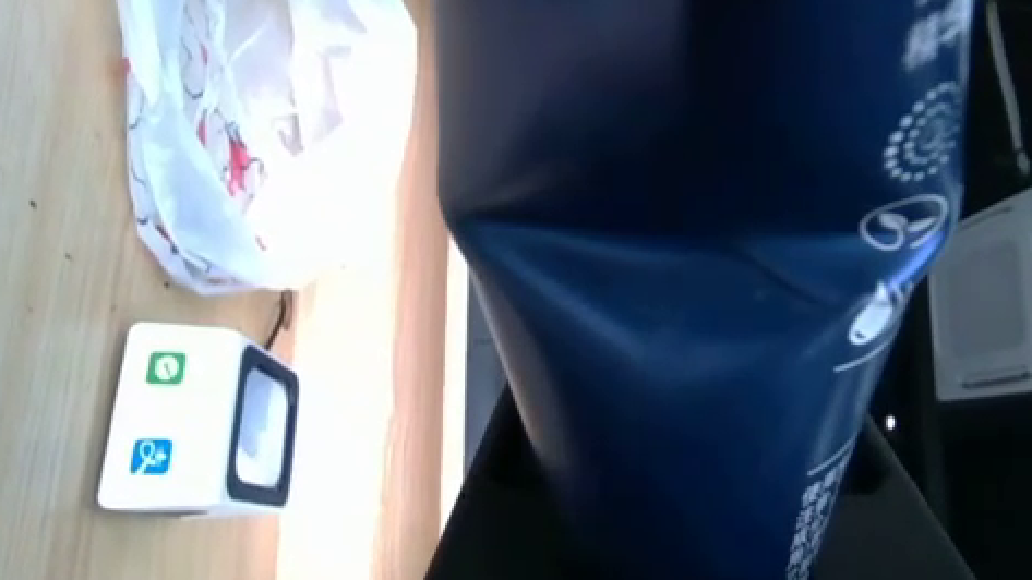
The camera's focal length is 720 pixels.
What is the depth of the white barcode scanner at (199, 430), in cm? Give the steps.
Real size ≈ 8.9 cm
Edge pixels: (193, 513), (208, 328)
Apparent size = √((208 − 193)² + (513 − 328)²) = 186 px
Depth = focal length × real size ÷ apparent size = 720 × 8.9 ÷ 186 = 34.5 cm
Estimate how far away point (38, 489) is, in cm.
29.9
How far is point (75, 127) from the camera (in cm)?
32.4
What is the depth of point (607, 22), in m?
0.04
